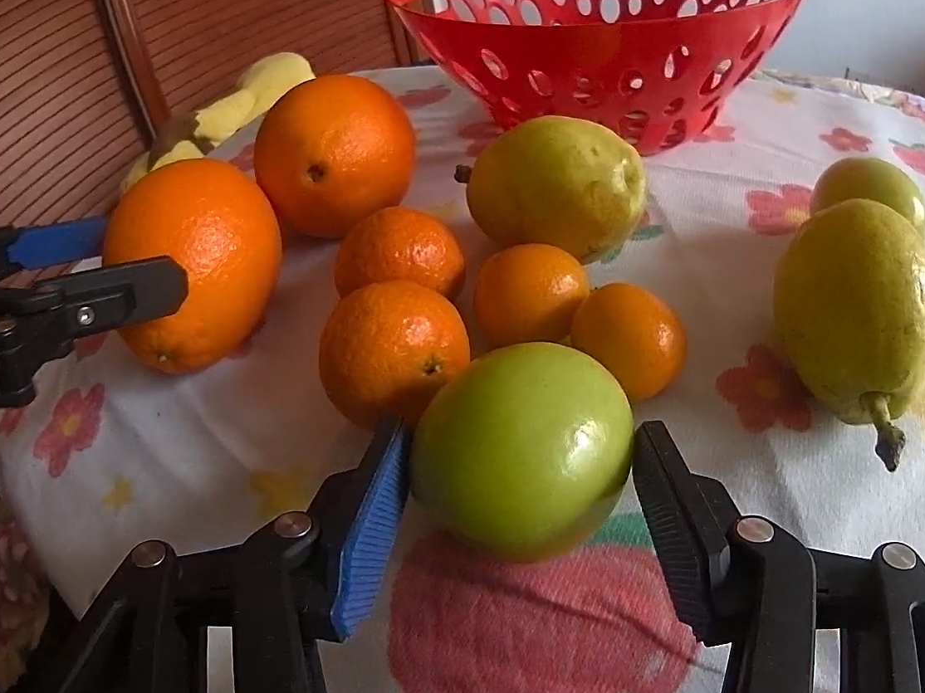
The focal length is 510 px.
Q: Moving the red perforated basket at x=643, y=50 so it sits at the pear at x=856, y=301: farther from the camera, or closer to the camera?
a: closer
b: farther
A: a
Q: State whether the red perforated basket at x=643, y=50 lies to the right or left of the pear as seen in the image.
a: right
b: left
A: b
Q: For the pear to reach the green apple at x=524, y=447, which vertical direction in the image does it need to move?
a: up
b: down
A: b
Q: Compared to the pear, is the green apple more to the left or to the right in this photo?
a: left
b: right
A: a
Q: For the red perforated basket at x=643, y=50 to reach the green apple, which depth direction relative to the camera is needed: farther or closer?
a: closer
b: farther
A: a
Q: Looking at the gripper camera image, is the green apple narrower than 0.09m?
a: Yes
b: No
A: a
